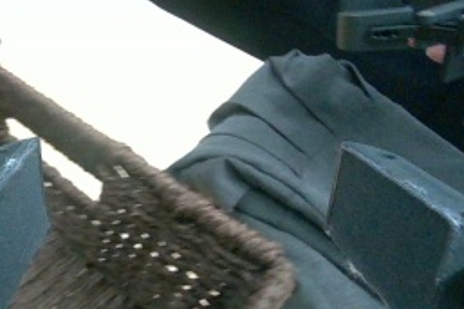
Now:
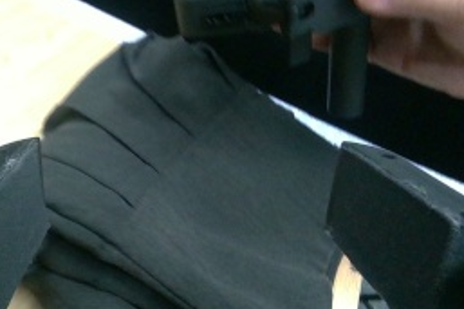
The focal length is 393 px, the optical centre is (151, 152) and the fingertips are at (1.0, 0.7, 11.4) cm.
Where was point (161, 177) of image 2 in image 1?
[312, 162]
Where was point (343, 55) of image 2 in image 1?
out of view
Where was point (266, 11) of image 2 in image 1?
[438, 31]
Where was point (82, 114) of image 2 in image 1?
[246, 109]
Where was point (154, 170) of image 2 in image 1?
[306, 156]
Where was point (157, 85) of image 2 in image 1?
[306, 92]
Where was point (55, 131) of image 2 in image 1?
[227, 120]
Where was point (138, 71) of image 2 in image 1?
[289, 80]
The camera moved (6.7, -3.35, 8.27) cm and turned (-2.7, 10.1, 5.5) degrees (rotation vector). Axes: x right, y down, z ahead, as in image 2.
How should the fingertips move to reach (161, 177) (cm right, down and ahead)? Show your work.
Same point in image 1: (312, 162)
Lens distortion: small
Corrected for the turn = (312, 162) rotated by (2.7, -10.1, -5.5) degrees = (235, 132)
Parallax in x = 235 - 161 = 74 px
Pixels from centre = 235 - 151 = 84 px
Depth = (focal length * move right - pixels from centre * move ahead) / parallax = (393 * 6.7 - 84 * 8.27) / 74 = (2633.1 - 694.68) / 74 = 1938.42 / 74 = 26.2 cm
Right of the camera = (x - centre x) * depth / focal length = (161 - 151) * 26.2 / 393 = 0.7 cm
Down from the camera = (y - centre y) * depth / focal length = (177 - 152) * 26.2 / 393 = 1.7 cm
Offset = (right, down, depth) - fingertips = (0.7, 1.7, 26.2) - (1.0, 0.7, 11.4) = (-0.3, 1.0, 14.8) cm
If I closed now, would that point be between the fingertips? no
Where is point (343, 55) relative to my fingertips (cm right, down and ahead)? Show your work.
Same point in image 1: out of view, so can't triangulate
Estimated depth: about 25.4 cm
Right of the camera = (x - centre x) * depth / focal length = (343 - 151) * 25.4 / 393 = 12.4 cm
Down from the camera = (y - centre y) * depth / focal length = (55 - 152) * 25.4 / 393 = -6.3 cm
Offset = (right, down, depth) - fingertips = (12.4, -6.3, 25.4) - (1.0, 0.7, 11.4) = (11.4, -7.0, 14.0) cm
If I closed now, would that point be between the fingertips? no
